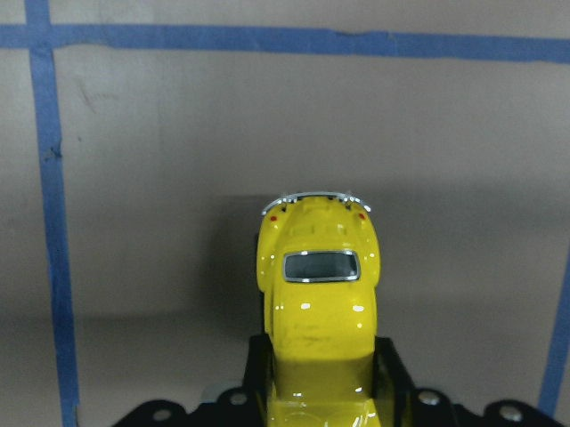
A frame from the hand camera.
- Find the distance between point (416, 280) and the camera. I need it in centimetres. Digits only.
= 19.5
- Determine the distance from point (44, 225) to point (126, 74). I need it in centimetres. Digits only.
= 8.0
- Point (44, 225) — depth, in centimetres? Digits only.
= 19.1
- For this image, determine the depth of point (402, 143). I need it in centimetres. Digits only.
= 18.2
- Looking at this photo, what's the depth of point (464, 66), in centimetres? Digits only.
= 17.5
